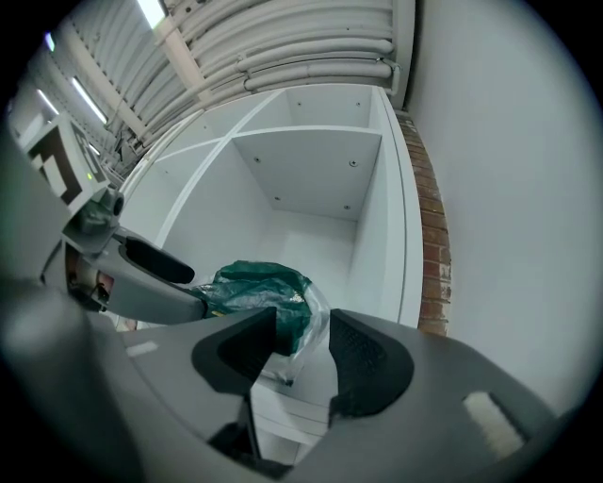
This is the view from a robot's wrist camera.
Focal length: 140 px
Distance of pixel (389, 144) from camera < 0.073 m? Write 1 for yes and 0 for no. 0
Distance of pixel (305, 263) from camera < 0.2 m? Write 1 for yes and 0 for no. 0
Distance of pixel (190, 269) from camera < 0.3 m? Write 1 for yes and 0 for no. 1
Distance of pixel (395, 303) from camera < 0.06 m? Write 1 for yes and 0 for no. 0
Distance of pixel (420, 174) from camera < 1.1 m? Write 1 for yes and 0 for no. 1
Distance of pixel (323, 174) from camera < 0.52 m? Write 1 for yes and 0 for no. 1
